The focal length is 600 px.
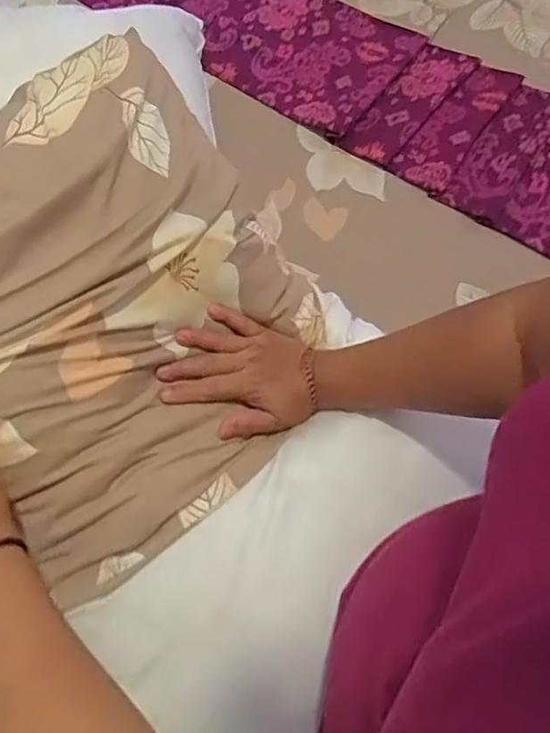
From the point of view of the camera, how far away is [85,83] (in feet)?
1.52

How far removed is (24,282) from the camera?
43.5 cm

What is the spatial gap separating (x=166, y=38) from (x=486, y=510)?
0.66 metres

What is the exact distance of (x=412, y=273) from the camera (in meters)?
0.78

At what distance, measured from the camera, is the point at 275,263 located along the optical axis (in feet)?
1.89

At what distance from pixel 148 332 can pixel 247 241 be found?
0.13 meters

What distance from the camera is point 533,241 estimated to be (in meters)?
0.78

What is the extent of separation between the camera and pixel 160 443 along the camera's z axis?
524mm

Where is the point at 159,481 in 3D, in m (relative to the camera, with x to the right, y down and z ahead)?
(-0.101, 0.087, 0.518)

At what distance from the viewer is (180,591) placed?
0.49m

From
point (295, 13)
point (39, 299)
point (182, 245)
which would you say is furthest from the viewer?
point (295, 13)

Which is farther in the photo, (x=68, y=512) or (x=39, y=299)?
(x=68, y=512)

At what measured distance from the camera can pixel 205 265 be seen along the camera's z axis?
0.52 meters

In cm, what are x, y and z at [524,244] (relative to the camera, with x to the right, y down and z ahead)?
(30.5, -16.4, 78.4)

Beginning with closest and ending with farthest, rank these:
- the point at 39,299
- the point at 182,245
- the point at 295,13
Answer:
the point at 39,299 → the point at 182,245 → the point at 295,13

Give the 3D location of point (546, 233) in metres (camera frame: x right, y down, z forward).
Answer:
(0.333, -0.179, 0.786)

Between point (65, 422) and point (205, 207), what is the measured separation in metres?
0.21

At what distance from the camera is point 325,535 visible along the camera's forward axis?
525 mm

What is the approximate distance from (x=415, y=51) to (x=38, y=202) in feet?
2.19

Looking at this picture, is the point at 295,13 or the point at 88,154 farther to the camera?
the point at 295,13

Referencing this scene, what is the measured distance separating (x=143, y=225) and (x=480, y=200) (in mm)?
504

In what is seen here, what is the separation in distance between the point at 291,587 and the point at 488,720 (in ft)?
0.93
